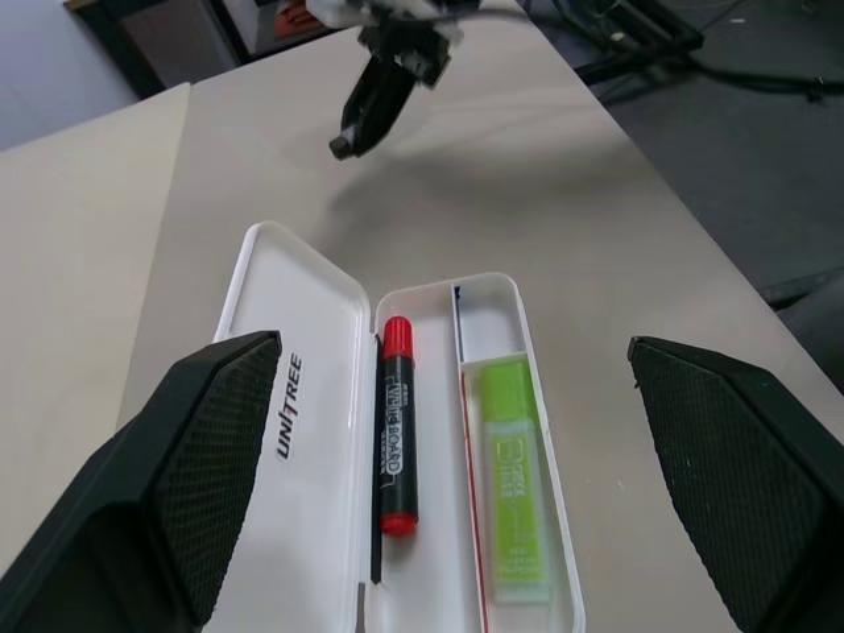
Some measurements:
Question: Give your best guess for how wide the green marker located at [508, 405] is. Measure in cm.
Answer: 2.3 cm.

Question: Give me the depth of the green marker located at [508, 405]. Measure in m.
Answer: 0.251 m.

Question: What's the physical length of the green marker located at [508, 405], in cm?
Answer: 10.9 cm.

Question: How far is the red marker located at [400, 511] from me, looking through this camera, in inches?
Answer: 8.8 in.

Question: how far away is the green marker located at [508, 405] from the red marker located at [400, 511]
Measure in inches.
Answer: 2.8 in.

